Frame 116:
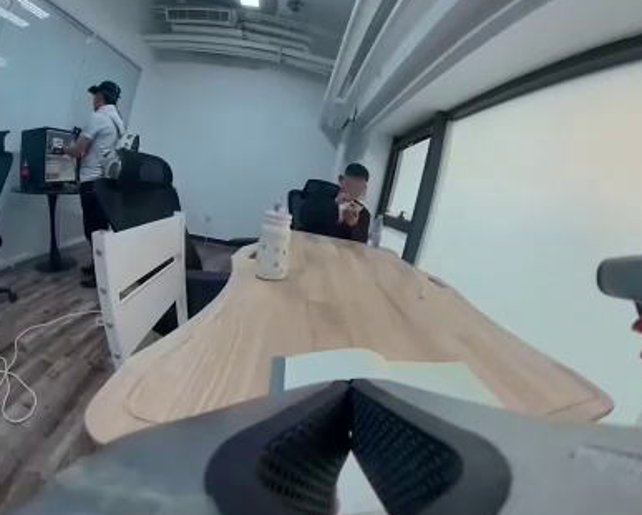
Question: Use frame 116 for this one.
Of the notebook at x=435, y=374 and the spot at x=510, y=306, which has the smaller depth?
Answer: the notebook at x=435, y=374

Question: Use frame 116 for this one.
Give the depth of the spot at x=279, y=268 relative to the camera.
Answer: 60.2 centimetres

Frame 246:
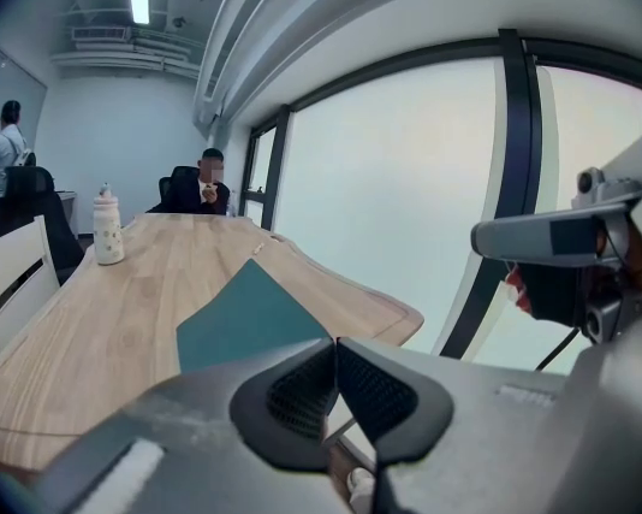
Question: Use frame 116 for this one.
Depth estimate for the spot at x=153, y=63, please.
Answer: 274.4 centimetres

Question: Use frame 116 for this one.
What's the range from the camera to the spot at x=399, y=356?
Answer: 37.9 centimetres

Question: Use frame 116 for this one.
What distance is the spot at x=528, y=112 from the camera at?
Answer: 84.7 centimetres

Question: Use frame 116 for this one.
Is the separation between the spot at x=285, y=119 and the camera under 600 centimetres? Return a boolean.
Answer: true

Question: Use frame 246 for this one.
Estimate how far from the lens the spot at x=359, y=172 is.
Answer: 89.6 centimetres

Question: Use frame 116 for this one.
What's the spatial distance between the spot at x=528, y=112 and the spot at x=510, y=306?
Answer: 91.8 centimetres

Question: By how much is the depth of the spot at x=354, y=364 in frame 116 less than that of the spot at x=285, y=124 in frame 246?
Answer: 102.7 centimetres

